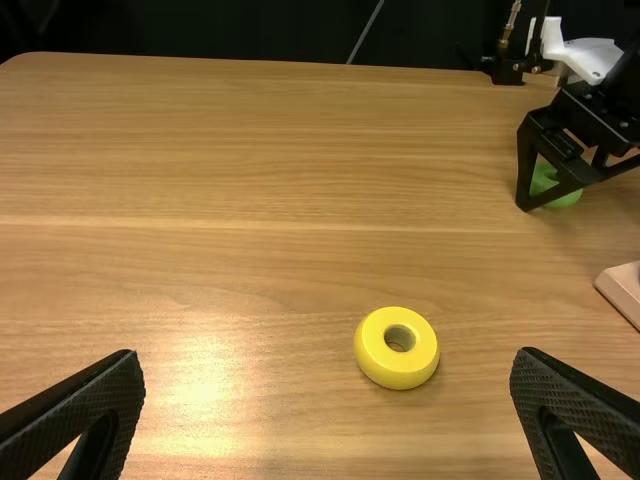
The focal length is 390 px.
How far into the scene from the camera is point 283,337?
238 mm

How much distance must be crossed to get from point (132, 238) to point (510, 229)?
0.30 meters

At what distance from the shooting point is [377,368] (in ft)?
0.68

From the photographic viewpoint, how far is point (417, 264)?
0.944 ft

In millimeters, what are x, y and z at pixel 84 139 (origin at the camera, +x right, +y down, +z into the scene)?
(-239, -99, 388)

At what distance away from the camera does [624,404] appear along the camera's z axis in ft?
0.20

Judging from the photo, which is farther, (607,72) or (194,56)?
(194,56)

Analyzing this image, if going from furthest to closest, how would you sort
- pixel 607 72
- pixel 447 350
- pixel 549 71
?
pixel 549 71 → pixel 607 72 → pixel 447 350

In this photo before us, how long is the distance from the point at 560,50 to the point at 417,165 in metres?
0.14

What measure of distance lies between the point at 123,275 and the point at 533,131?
0.31m

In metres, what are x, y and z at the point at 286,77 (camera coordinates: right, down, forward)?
(-0.050, -0.216, 0.524)

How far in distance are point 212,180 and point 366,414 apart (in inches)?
9.34

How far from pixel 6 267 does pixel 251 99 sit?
1.008ft

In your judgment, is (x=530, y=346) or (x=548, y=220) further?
(x=548, y=220)

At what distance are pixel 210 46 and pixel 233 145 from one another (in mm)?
284

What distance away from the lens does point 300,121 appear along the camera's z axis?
17.21 inches

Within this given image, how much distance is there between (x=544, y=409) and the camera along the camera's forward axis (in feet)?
0.23

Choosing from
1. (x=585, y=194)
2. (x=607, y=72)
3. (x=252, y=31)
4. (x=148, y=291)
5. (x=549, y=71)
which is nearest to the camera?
(x=148, y=291)

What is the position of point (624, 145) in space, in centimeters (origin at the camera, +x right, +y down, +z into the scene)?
(19.5, -6.0, 25.0)

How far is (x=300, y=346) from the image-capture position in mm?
234

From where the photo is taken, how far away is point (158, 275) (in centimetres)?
26.7

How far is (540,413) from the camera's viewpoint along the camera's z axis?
0.07m

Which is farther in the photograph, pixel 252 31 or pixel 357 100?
pixel 252 31
